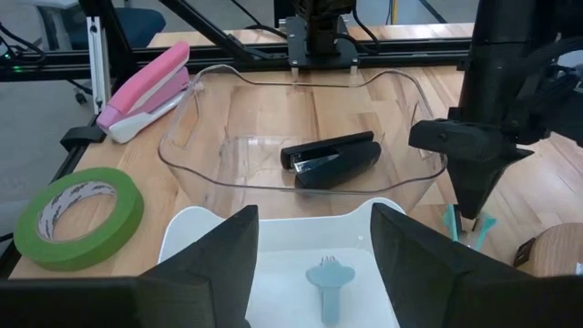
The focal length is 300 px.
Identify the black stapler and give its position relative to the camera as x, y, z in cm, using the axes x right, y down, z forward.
(4.9, -0.6, 35.3)
